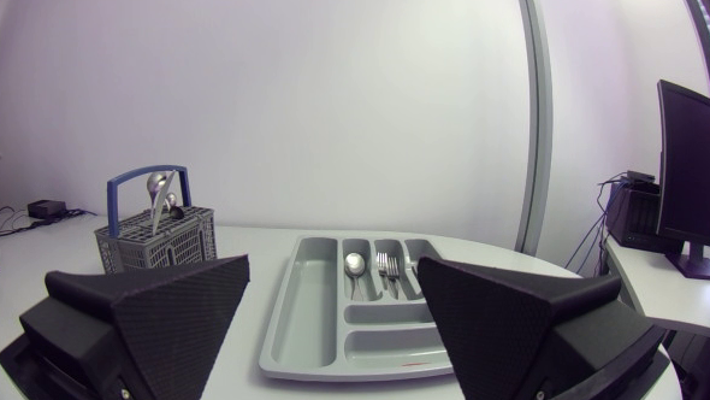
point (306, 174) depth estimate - 78.4 centimetres
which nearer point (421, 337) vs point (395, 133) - point (421, 337)
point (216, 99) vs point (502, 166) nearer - point (216, 99)
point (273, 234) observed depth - 72.6 centimetres
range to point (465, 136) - 81.3 centimetres
